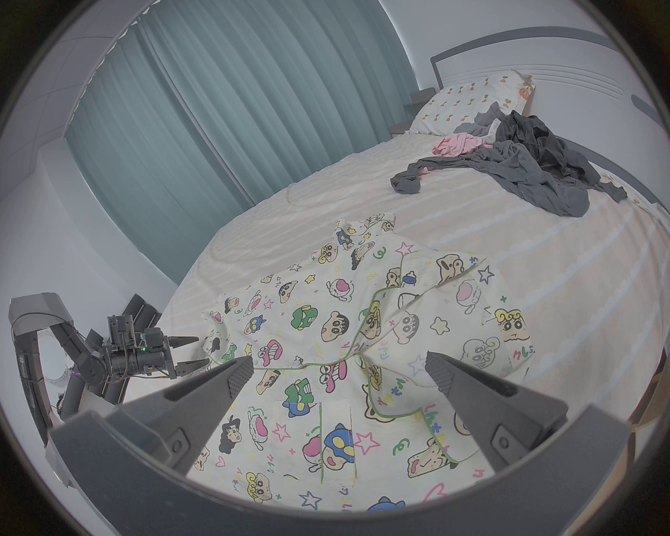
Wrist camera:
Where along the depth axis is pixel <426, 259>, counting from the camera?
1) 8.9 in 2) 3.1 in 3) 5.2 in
1
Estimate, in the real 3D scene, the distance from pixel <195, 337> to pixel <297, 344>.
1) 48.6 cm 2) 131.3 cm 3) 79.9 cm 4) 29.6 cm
4
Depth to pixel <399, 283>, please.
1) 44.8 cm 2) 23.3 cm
2
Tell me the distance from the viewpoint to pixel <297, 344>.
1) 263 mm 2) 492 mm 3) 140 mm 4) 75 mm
1
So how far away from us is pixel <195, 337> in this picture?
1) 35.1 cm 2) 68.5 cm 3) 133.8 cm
1
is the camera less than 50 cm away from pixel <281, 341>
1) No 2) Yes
2
